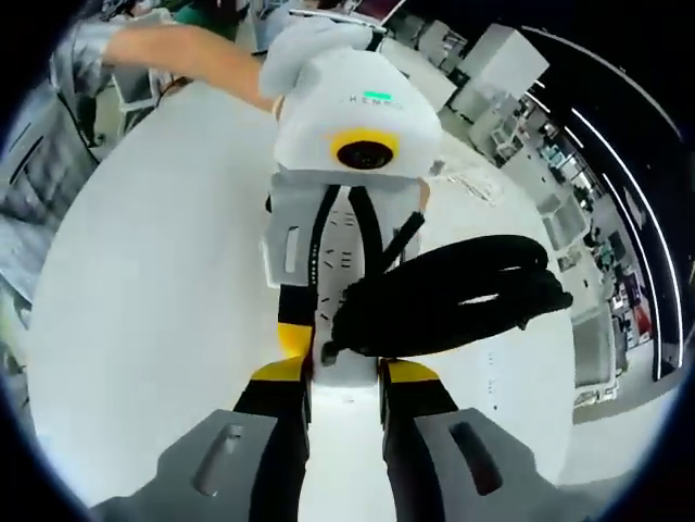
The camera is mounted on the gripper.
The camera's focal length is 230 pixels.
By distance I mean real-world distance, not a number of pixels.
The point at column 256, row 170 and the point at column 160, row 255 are 152 millimeters apart.
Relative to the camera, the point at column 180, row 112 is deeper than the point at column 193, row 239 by 60 millimeters.
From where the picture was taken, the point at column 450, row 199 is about 380 millimeters away.
